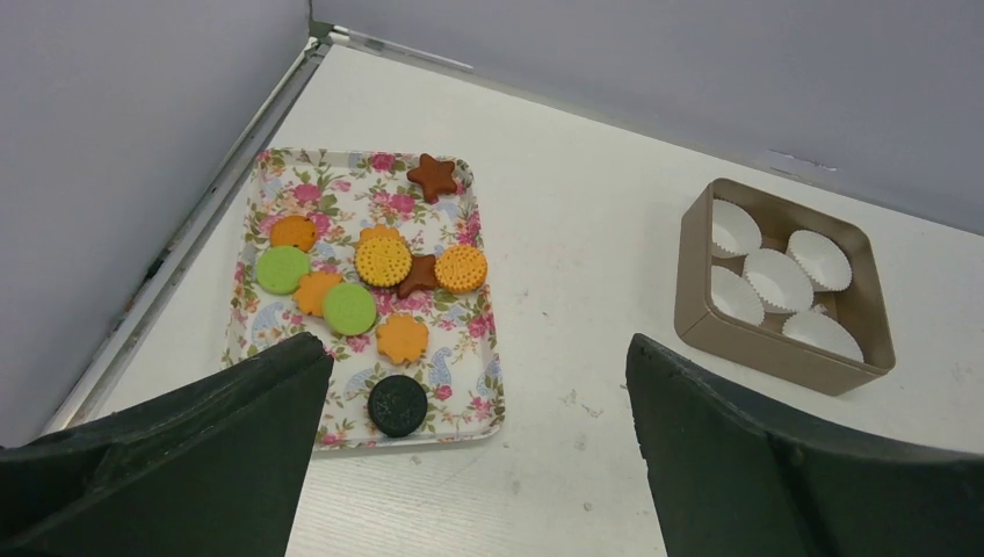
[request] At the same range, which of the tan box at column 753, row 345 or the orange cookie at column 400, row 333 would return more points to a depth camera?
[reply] The tan box.
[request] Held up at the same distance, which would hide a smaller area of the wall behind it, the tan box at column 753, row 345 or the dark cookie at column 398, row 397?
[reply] The dark cookie.
